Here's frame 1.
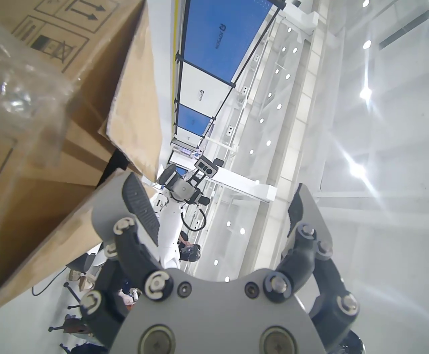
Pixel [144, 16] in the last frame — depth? 0.11m
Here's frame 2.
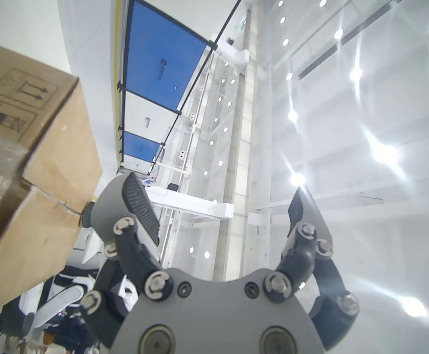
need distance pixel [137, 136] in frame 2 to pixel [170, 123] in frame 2 1.30m
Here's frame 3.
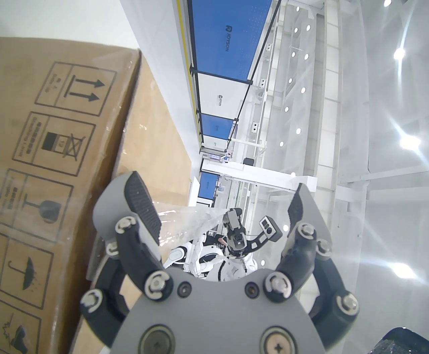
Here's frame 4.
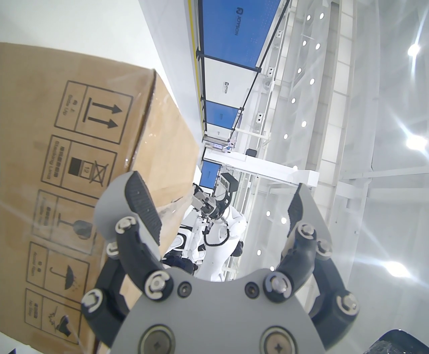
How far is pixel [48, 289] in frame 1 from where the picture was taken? 1.52m
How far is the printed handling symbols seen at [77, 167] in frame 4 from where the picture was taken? 0.10m
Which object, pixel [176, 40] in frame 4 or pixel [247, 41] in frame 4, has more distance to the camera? pixel [247, 41] in frame 4
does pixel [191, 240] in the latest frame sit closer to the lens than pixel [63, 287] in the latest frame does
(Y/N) N
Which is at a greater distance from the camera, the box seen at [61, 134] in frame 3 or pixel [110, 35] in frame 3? pixel [110, 35] in frame 3
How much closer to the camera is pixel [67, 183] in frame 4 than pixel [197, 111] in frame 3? 4.18m
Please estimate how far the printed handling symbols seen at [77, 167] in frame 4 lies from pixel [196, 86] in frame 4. 3.77m
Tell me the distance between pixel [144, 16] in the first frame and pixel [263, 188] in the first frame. 8.79m
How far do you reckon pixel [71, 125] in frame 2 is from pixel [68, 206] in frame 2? 0.17m
